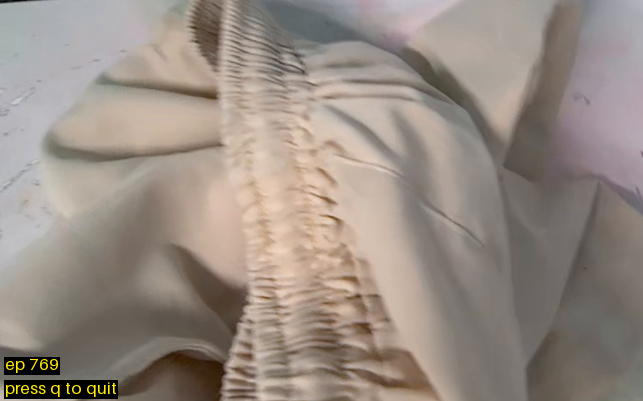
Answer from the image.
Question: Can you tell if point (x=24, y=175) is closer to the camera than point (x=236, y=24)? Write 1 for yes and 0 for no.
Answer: 0

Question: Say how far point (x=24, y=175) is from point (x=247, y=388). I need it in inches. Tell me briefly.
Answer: Straight-line distance, point (x=24, y=175) to point (x=247, y=388): 9.2 in.

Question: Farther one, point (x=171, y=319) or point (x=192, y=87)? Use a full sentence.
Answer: Of point (x=171, y=319) and point (x=192, y=87), the more remote from the camera is point (x=192, y=87).

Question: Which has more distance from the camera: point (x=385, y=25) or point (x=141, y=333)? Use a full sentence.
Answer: Between point (x=141, y=333) and point (x=385, y=25), the one lying at greater depth is point (x=385, y=25).

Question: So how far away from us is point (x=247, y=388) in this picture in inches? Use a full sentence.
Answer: By my estimate, point (x=247, y=388) is 8.0 in from the camera.

